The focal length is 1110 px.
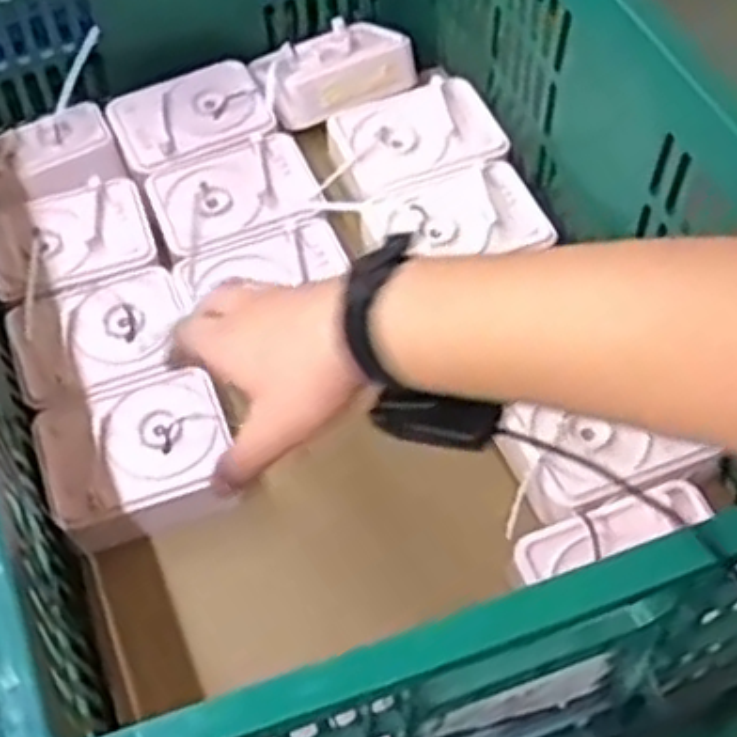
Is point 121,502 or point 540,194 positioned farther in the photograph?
point 540,194

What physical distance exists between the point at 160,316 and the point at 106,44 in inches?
10.66

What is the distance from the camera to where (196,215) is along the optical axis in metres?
0.84

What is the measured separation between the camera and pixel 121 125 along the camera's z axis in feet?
2.95

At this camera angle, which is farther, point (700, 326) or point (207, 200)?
point (207, 200)

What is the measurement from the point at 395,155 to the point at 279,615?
36.8cm

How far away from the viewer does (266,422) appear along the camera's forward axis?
1.909 feet

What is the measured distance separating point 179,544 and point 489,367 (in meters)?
0.31

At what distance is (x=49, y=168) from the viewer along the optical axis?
86.8cm

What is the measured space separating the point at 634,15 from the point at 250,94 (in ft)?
1.12

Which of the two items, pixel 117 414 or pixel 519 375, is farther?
pixel 117 414

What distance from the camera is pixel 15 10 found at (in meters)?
0.86

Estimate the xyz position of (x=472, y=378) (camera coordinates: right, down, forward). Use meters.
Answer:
(0.046, 0.005, 0.496)

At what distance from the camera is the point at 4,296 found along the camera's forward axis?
2.625 feet

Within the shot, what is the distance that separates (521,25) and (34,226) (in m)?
0.39

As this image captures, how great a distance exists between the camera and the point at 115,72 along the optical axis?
931 mm

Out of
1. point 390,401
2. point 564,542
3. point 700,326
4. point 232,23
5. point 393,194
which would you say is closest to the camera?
point 700,326

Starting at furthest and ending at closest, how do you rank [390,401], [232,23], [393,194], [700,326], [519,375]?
1. [232,23]
2. [393,194]
3. [390,401]
4. [519,375]
5. [700,326]

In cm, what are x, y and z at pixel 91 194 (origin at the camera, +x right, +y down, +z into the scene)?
(-21.5, -13.5, 84.5)

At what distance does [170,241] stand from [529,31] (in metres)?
0.31

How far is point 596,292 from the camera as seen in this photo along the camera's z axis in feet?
1.47

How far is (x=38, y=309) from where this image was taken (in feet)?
2.58

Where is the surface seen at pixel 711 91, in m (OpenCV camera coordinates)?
(0.192, -0.155, 0.635)
